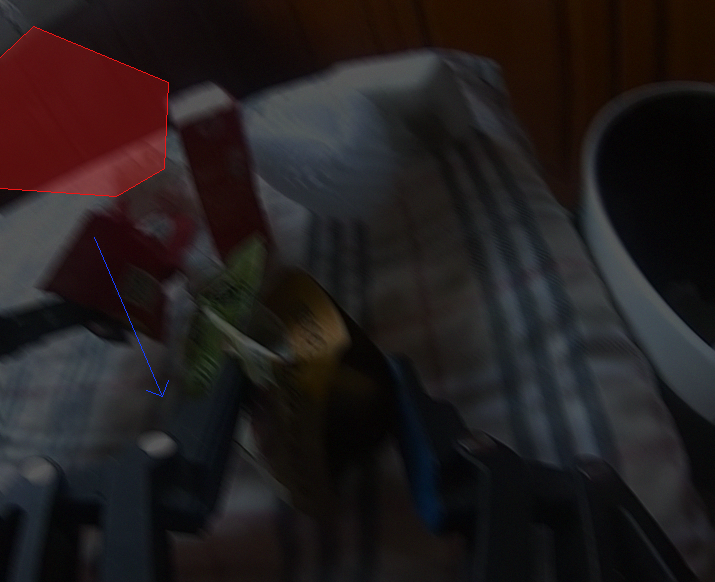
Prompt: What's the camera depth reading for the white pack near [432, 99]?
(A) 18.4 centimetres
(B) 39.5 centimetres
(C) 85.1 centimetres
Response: A

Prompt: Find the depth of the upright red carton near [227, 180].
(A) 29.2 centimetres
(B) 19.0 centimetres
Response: B

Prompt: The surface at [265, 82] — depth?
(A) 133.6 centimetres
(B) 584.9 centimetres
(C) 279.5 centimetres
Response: A

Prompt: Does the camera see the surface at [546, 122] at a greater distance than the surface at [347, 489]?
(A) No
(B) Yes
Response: B

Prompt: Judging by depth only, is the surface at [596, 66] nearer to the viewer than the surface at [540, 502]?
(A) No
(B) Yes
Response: A

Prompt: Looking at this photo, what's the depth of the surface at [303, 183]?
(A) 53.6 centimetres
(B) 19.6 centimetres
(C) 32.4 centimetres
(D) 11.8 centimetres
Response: B

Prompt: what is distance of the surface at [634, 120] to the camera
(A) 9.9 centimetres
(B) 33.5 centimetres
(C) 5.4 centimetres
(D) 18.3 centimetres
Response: D

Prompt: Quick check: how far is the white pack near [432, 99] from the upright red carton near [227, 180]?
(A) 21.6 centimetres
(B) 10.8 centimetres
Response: B

